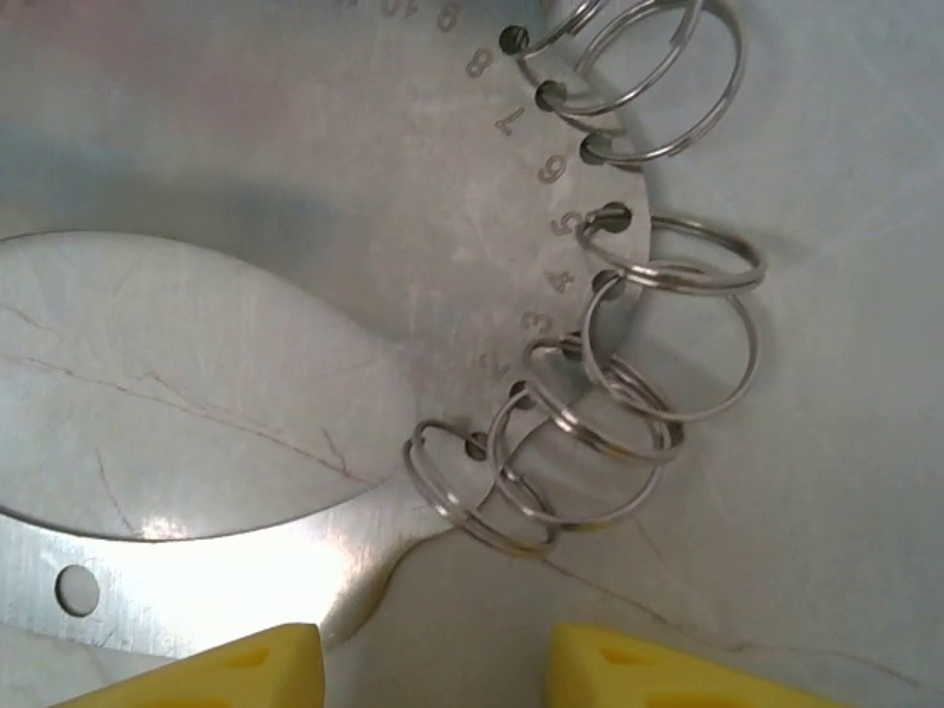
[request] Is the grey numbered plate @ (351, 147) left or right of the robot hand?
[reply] left
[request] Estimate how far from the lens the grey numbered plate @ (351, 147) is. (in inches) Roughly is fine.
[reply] around 4 in
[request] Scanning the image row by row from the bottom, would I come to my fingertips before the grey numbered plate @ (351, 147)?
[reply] yes
